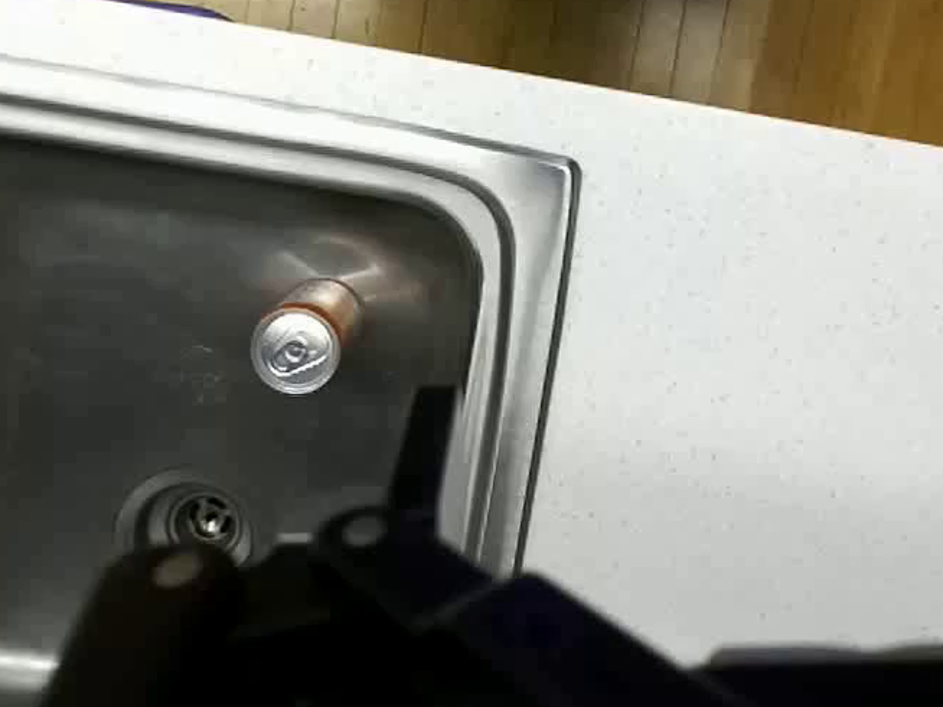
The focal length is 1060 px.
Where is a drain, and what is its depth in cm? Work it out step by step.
Position in the image: (182, 510)
Endpoints: (123, 505), (258, 522)
Size in pixels = sqrt((258 - 123)^2 + (522 - 505)^2) = 136 px
True size ≈ 9.4 cm
Depth = focal length * true size / size in pixels = 1060 * 9.4 / 136 = 73.3 cm
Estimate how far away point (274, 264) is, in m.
0.726
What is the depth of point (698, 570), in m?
0.676
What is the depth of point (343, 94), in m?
0.611
